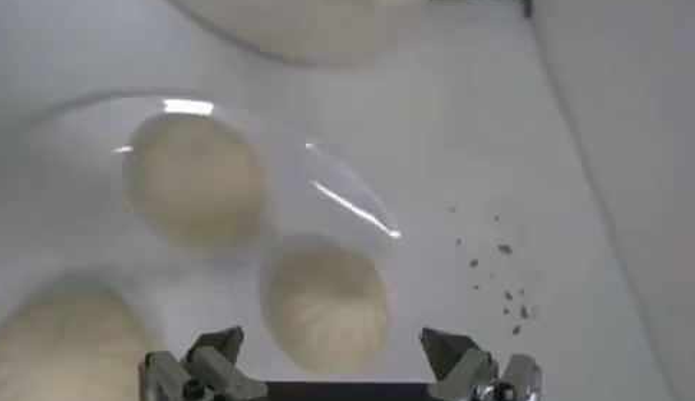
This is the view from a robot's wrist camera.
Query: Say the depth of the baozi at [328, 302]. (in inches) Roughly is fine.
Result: About 12 in.
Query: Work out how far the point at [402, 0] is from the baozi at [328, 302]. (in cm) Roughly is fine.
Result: Roughly 23 cm.
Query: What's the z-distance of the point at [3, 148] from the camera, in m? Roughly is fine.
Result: The depth is 0.27 m.
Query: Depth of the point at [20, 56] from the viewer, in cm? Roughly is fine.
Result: The camera is 30 cm from the point at [20, 56].
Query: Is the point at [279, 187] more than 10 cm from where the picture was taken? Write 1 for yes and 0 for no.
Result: 1
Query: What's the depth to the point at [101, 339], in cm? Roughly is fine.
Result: I'd estimate 21 cm.
